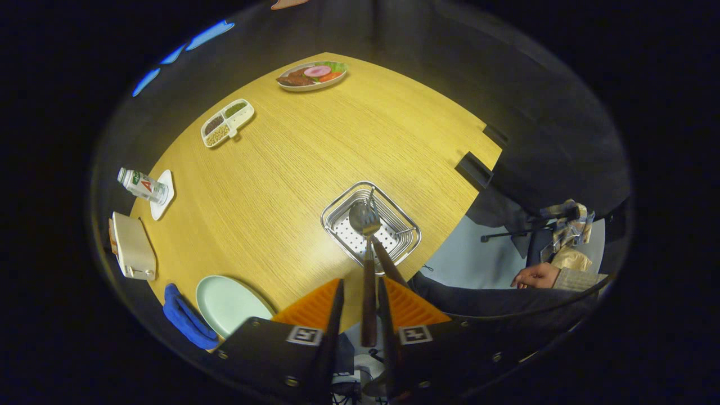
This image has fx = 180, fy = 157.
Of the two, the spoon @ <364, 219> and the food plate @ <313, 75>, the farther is the food plate.
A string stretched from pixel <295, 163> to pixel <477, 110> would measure 52.9cm.
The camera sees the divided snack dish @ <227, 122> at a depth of 32.6cm.
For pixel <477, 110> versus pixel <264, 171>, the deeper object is pixel <477, 110>.
